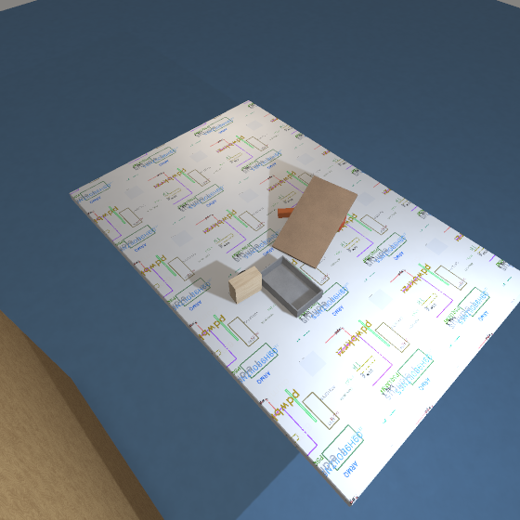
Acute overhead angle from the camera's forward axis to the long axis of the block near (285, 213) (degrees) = 86
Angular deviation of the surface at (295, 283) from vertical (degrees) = 89
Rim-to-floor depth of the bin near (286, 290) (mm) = 28
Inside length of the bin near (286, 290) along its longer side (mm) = 135
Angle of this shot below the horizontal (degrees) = 53
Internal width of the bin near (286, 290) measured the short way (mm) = 80
